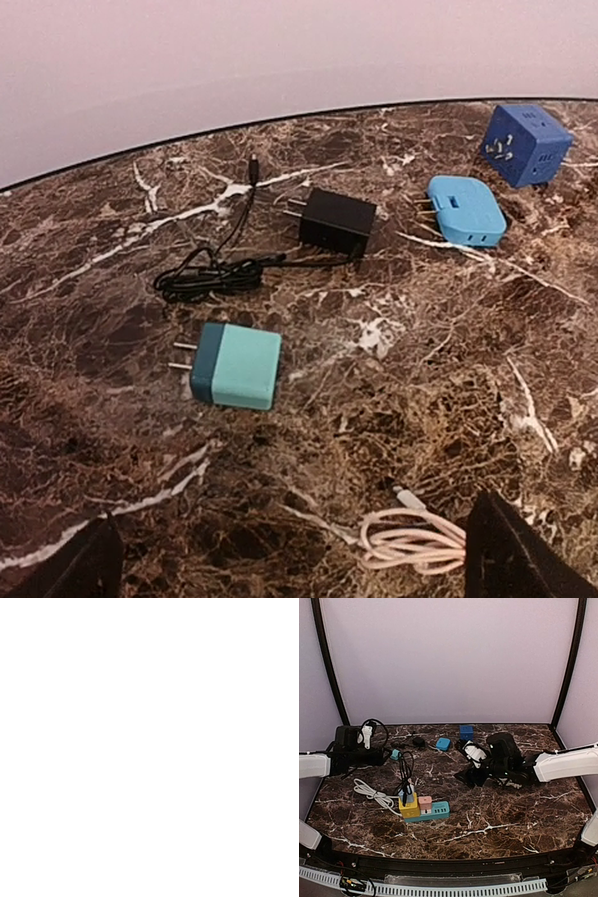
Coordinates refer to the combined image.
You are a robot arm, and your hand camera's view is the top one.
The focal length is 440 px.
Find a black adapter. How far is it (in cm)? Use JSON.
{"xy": [336, 222], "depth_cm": 29.0}
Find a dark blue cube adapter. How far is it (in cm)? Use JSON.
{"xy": [526, 142], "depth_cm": 31.9}
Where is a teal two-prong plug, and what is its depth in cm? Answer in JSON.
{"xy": [236, 365], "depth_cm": 23.2}
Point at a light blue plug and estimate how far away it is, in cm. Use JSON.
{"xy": [466, 209], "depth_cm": 31.4}
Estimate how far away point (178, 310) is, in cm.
28.2
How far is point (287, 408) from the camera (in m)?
0.246
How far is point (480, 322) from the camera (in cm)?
27.5
